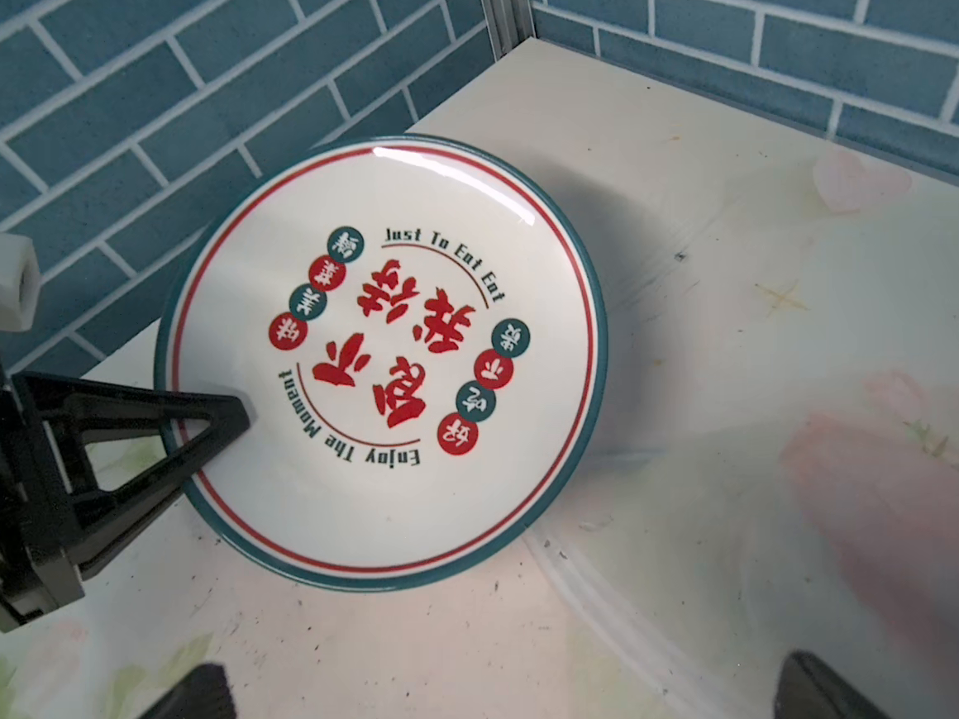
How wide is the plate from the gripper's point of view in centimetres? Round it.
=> 16
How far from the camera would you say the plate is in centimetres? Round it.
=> 27
